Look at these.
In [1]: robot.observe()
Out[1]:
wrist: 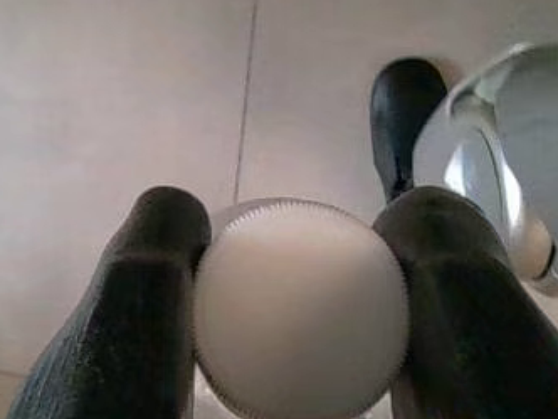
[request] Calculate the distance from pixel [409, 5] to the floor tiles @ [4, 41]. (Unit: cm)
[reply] 38.5
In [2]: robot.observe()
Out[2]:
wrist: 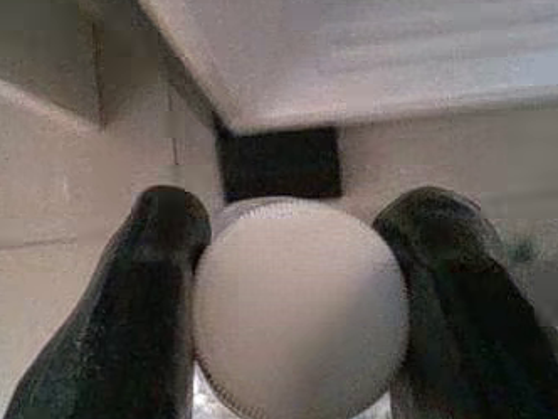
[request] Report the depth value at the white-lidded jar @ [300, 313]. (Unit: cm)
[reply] 8.2
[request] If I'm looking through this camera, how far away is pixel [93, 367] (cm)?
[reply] 6.1
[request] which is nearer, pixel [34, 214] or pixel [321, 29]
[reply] pixel [321, 29]
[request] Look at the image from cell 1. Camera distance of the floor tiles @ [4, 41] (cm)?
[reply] 64.7
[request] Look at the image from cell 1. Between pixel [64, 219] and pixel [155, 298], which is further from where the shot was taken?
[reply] pixel [64, 219]
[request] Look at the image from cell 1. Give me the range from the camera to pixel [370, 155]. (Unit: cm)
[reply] 64.9
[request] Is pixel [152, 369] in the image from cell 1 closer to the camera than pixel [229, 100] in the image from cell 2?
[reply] Yes
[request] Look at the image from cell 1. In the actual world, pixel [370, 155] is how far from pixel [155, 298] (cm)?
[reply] 58.9
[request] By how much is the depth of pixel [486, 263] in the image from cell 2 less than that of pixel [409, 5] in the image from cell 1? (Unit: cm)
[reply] 54.3
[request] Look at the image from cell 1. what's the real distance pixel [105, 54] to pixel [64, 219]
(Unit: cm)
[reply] 17.1
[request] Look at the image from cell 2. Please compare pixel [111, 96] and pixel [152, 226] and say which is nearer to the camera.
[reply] pixel [152, 226]
